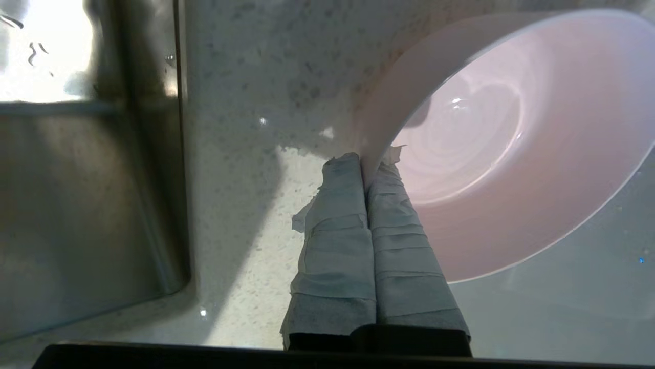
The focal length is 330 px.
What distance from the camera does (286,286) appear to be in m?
0.233

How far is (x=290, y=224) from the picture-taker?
18.9 cm

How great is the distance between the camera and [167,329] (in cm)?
20.3

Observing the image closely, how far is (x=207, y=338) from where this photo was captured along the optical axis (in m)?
0.228

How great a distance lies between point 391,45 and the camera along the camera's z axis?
13.8cm

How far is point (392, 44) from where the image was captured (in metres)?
0.139

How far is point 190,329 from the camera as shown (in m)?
0.213

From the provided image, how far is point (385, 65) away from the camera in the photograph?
0.143m

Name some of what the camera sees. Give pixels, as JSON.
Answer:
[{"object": "speckled counter", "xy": [245, 180]}, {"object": "pale pink bowl", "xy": [512, 154]}]

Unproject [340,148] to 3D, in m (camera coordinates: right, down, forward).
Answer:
(0.005, -0.018, 0.162)
